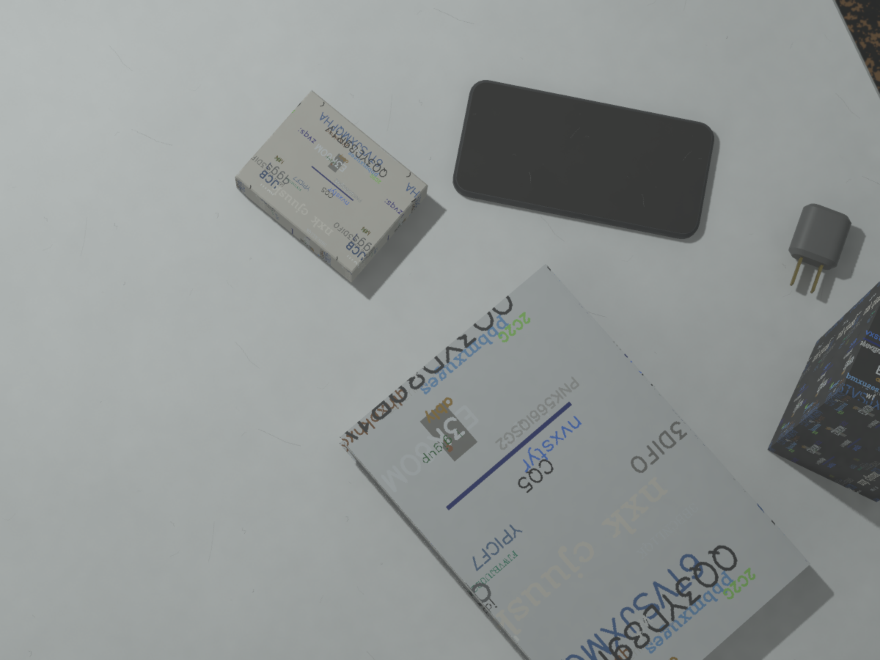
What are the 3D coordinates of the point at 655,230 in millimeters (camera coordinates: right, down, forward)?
(126, -58, 1448)

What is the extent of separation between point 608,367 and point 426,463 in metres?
0.118

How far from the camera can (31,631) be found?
1.394 meters

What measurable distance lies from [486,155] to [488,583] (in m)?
0.253

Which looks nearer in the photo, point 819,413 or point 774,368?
point 819,413

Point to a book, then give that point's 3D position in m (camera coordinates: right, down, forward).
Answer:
(570, 490), at (0.074, 0.091, 1.399)

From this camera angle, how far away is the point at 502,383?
140.9cm

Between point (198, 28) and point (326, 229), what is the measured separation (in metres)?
0.151

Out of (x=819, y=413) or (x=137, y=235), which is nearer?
(x=819, y=413)

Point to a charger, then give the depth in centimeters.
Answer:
[819,239], 144.0 centimeters

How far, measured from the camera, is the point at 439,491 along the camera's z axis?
1395 millimetres

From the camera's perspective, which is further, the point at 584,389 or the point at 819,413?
the point at 584,389

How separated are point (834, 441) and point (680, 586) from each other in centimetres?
12.6

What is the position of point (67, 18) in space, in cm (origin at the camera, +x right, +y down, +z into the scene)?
(-22.0, -18.4, 146.3)

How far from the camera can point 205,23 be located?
57.74 inches

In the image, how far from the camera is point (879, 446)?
4.272 ft

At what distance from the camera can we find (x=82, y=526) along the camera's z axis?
1.406 metres

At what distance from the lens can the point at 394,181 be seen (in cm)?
142.5

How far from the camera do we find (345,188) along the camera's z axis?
4.669 ft
